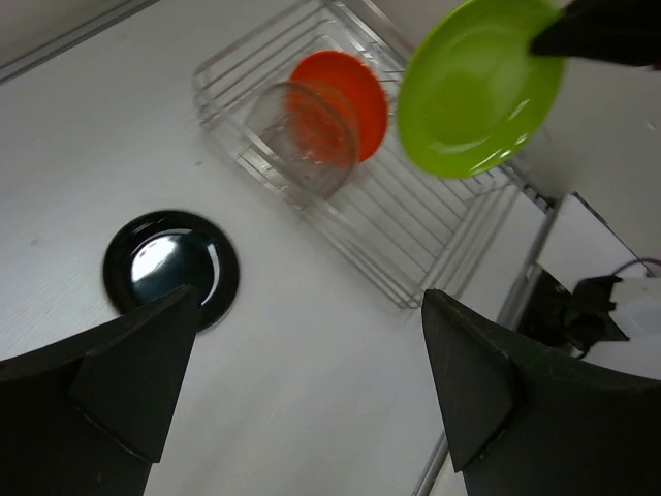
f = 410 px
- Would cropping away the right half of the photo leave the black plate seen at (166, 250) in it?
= yes
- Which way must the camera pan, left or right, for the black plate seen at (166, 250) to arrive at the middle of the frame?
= left
